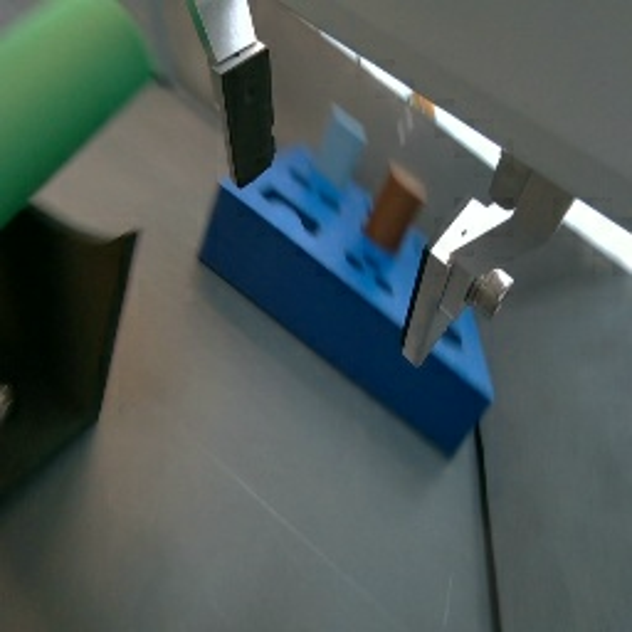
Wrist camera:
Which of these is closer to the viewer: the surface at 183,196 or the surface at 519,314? The surface at 183,196.
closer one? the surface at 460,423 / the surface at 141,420 The surface at 141,420.
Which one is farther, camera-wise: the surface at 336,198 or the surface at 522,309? The surface at 522,309.
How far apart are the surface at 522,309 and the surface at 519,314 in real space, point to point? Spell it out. One centimetre.
